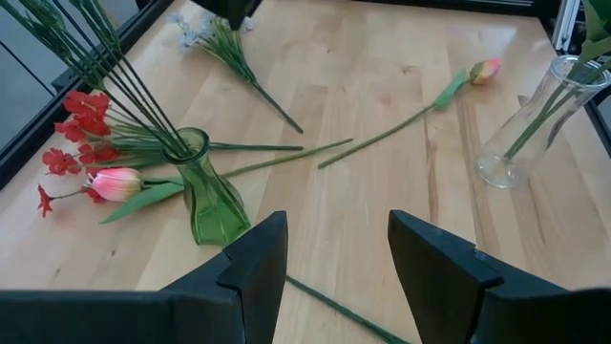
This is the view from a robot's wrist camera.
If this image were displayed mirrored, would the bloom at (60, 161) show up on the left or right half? right
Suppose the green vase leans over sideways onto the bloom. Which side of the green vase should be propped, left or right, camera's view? left
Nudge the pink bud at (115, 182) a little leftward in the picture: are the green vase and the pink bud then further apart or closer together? further apart
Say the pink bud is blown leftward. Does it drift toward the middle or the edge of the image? the edge
